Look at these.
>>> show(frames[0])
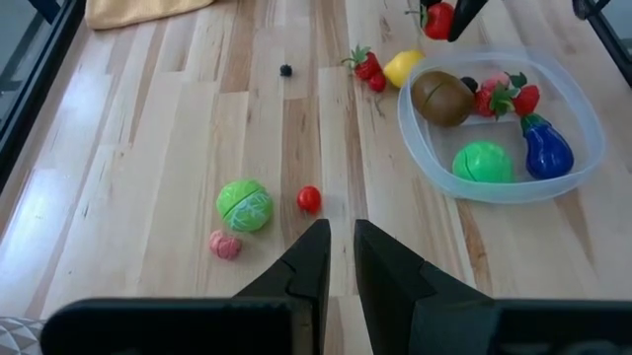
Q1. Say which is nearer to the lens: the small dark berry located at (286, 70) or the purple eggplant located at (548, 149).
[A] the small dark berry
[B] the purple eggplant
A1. [B] the purple eggplant

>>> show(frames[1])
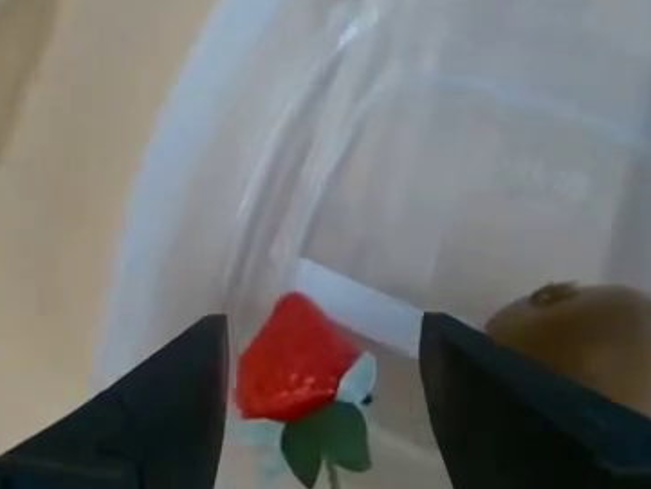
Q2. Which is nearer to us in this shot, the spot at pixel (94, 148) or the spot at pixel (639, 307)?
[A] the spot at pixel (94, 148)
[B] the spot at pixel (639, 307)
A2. [B] the spot at pixel (639, 307)

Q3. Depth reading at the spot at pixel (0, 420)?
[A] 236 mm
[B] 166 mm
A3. [B] 166 mm

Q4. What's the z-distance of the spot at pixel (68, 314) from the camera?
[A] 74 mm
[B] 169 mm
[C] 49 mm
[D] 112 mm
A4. [B] 169 mm

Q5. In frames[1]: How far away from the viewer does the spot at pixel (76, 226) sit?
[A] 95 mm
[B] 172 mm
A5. [B] 172 mm

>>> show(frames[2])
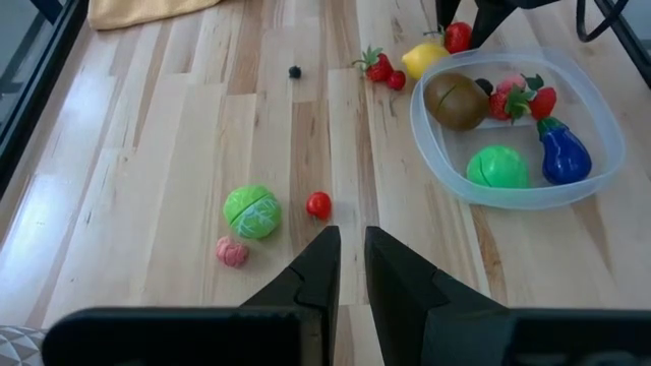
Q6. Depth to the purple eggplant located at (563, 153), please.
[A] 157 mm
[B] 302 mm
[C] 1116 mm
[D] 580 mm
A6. [B] 302 mm

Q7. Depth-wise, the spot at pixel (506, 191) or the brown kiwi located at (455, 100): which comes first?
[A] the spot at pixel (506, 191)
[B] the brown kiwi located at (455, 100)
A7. [A] the spot at pixel (506, 191)

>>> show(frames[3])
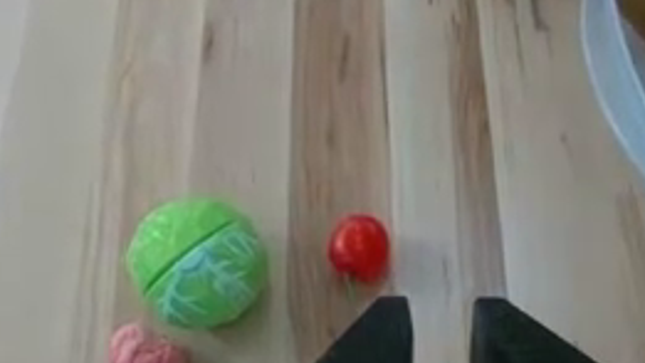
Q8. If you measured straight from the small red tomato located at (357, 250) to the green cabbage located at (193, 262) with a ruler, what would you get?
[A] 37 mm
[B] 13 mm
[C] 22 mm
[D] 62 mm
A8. [D] 62 mm

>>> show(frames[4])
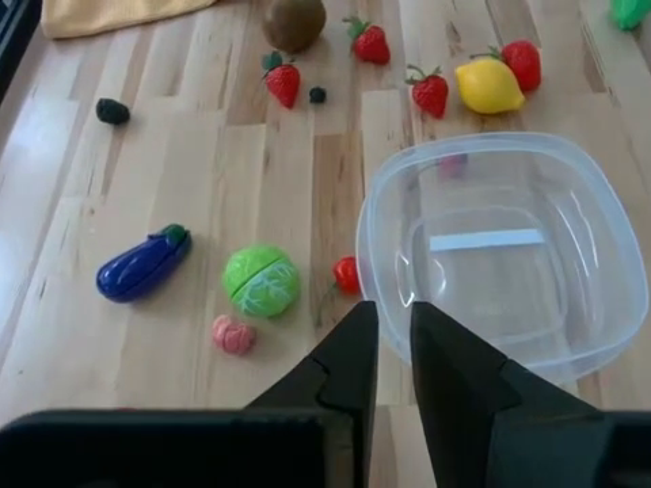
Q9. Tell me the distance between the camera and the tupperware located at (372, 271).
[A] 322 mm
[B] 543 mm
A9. [A] 322 mm

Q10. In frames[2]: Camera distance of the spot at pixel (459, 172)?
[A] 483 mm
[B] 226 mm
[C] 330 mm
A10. [C] 330 mm

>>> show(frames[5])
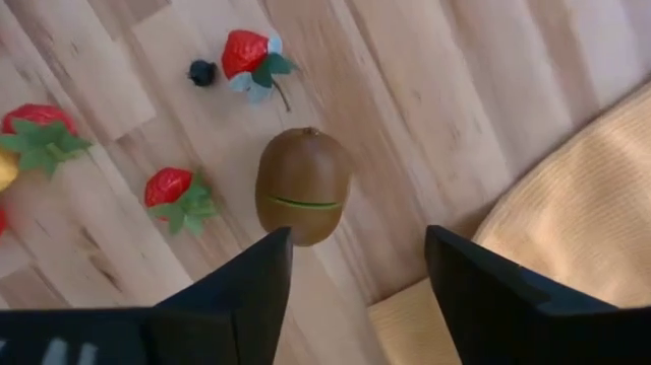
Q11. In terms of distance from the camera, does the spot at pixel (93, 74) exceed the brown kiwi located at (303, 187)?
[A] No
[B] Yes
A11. [B] Yes

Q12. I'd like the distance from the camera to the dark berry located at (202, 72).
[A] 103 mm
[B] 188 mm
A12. [B] 188 mm

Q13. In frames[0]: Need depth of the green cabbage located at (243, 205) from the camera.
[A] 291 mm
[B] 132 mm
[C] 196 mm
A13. [A] 291 mm

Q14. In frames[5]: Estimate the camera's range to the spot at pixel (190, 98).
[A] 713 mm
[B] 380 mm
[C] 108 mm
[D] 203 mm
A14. [D] 203 mm

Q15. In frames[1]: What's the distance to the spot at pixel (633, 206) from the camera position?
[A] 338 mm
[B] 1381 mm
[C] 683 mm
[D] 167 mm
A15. [D] 167 mm

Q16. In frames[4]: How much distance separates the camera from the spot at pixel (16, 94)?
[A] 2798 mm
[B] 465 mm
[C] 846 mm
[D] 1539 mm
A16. [B] 465 mm

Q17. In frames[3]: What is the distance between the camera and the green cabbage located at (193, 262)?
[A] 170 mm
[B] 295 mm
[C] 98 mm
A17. [B] 295 mm

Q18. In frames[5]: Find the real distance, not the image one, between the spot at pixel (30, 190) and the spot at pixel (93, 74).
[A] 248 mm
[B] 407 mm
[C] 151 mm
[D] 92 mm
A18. [D] 92 mm

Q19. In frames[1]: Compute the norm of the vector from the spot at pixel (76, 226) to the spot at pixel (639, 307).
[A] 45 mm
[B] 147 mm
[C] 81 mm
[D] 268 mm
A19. [B] 147 mm

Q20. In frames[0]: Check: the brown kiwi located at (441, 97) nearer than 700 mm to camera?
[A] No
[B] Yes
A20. [B] Yes

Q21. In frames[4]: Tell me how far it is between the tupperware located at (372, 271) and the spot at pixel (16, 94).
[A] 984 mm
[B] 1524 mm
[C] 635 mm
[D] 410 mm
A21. [D] 410 mm

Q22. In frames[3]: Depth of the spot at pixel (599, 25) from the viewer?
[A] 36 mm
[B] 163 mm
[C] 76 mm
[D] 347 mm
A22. [D] 347 mm

